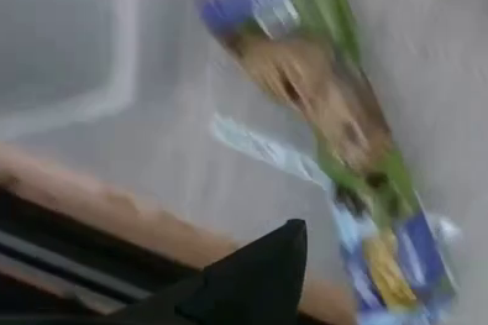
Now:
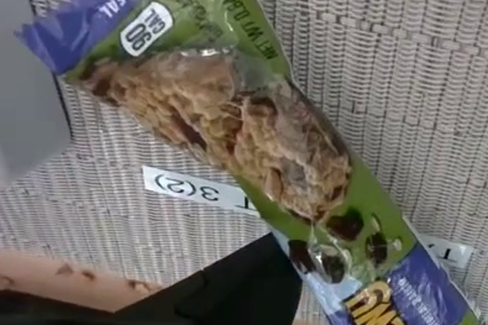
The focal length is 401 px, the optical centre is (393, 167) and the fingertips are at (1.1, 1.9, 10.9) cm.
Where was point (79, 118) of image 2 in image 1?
[185, 71]
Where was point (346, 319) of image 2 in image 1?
[358, 251]
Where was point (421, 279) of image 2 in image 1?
[419, 240]
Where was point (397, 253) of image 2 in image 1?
[406, 214]
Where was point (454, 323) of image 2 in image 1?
[434, 284]
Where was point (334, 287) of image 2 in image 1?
[357, 224]
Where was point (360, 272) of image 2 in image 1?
[378, 219]
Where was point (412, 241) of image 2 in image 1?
[418, 209]
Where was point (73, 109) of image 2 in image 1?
[184, 63]
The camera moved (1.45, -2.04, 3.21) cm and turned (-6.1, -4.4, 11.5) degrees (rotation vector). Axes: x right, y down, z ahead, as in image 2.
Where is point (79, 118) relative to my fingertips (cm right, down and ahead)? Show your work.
Same point in image 1: (185, 71)
Lens distortion: small
Without the rotation = (185, 71) rotated by (6.1, 4.4, -11.5) degrees = (199, 70)
Shift in x = 199 - 79 = 120 px
Pixels from centre = 199 - 393 = -194 px
Depth = (focal length * move right - pixels from centre * move ahead) / shift = (401 * 1.45 - (-194) * 3.21) / 120 = (581.45 - (-622.74)) / 120 = 1204.19 / 120 = 10.0 cm
Right of the camera = (x - centre x) * depth / focal length = (79 - 393) * 10.0 / 401 = -7.8 cm
Down from the camera = (y - centre y) * depth / focal length = (118 - 167) * 10.0 / 401 = -1.2 cm
Offset = (right, down, depth) - fingertips = (-7.8, -1.2, 10.0) - (1.1, 1.9, 10.9) = (-8.9, -3.1, -0.9) cm
If I closed now, would that point be between the fingertips? no
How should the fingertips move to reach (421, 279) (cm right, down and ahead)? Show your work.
Same point in image 1: (419, 240)
Lens distortion: small
Without the rotation = (419, 240) rotated by (6.1, 4.4, -11.5) degrees = (459, 188)
Shift in y = 188 - 279 = -91 px
Pixels from centre = 188 - 167 = 21 px
Depth = (focal length * move down - pixels from centre * move ahead) / shift = (401 * (-2.04) - 21 * 3.21) / (-91) = (-818.04 - 67.41) / (-91) = -885.45 / (-91) = 9.7 cm
Right of the camera = (x - centre x) * depth / focal length = (421 - 393) * 9.7 / 401 = 0.7 cm
Down from the camera = (y - centre y) * depth / focal length = (279 - 167) * 9.7 / 401 = 2.7 cm
Offset = (right, down, depth) - fingertips = (0.7, 2.7, 9.7) - (1.1, 1.9, 10.9) = (-0.4, 0.8, -1.2) cm
If I closed now, would that point be between the fingertips? yes
